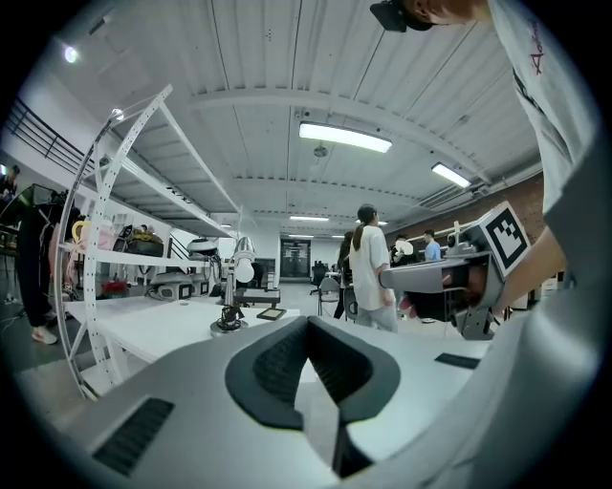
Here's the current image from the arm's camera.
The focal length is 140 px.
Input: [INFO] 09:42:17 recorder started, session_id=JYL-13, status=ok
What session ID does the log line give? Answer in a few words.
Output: JYL-13
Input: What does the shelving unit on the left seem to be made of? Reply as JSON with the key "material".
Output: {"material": "metal"}
Input: In this image, is point [316, 163] over 5 m away from the camera? Reply YES or NO.
Output: NO
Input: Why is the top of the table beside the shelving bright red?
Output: The tabletop isn't red; it's white.
Input: The spot at [271, 313] vs the desk lamp at [231, 298]: how much deeper into the scene is the first in meters? Answer in a sentence.
Output: The spot at [271, 313] sits deeper in the scene than the desk lamp at [231, 298], by 0.20 m.
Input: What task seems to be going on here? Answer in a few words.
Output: Handling or testing hand-held grippers
Input: What's the camera's distance to point [222, 156] in meters? Answer in a sentence.
Output: Seen from the camera, point [222, 156] lies at a depth of 2.15 m.
Input: how far is it the desk lamp at [231, 298] to the spot at [271, 313]
[meters] Answer in a sentence.
Output: The vector from the desk lamp at [231, 298] to the spot at [271, 313] has a length of 0.28 m.
